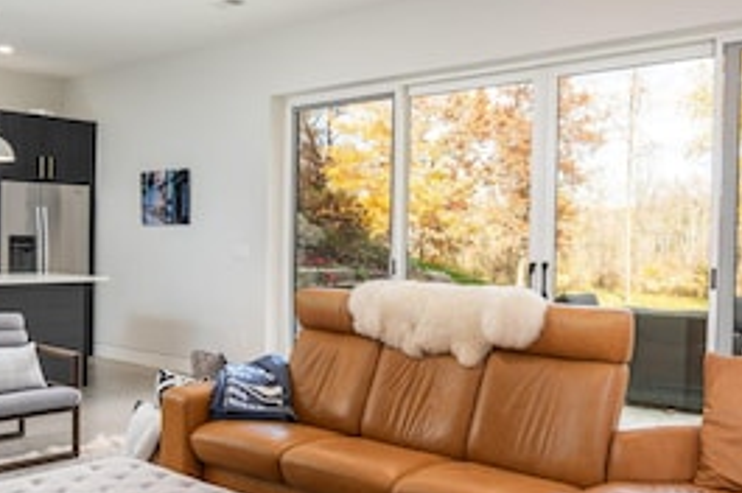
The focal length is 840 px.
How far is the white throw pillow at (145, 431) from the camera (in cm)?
405.3
